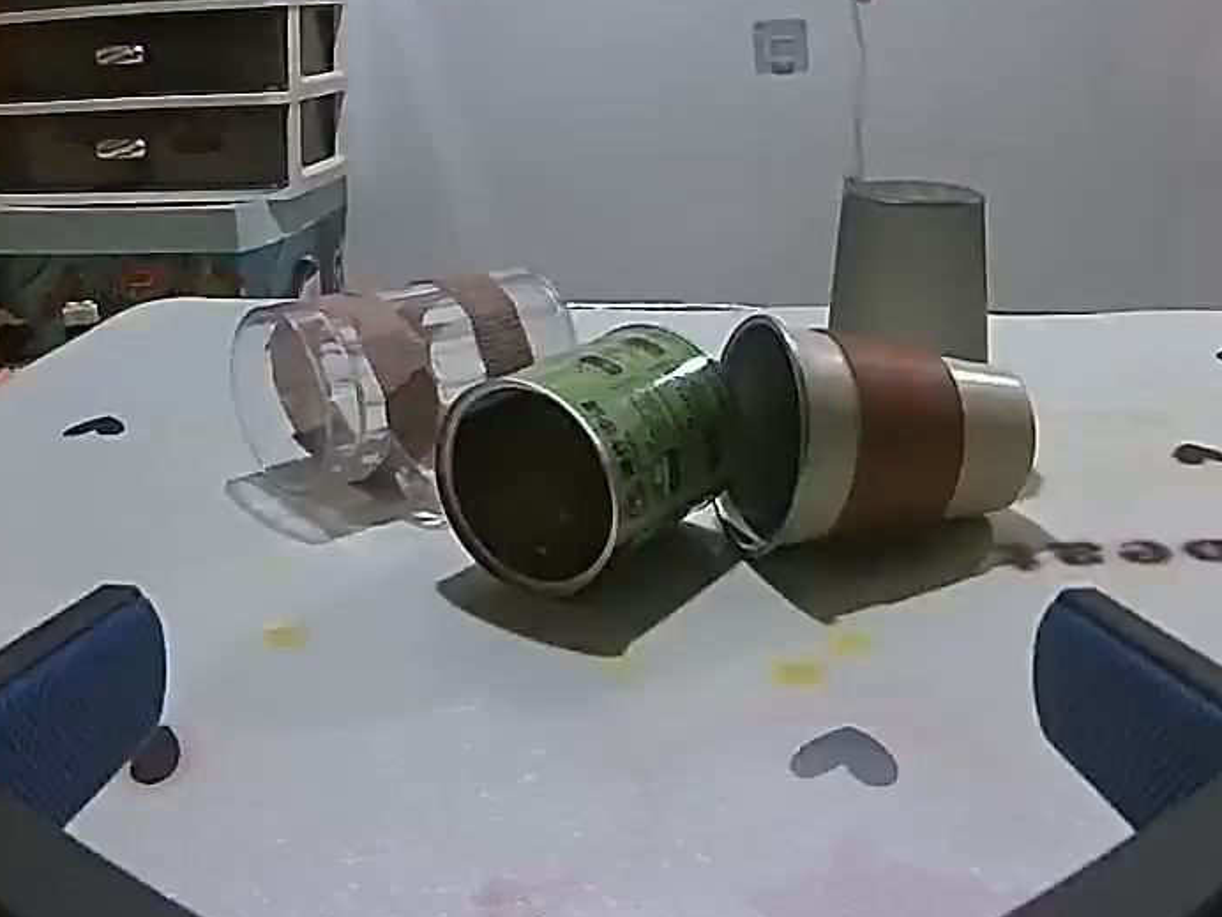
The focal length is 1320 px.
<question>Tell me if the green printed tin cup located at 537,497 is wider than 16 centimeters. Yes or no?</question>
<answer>No</answer>
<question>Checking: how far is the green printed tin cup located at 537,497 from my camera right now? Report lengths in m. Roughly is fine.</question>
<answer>0.46</answer>
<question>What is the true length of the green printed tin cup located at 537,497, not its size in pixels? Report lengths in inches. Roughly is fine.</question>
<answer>4</answer>
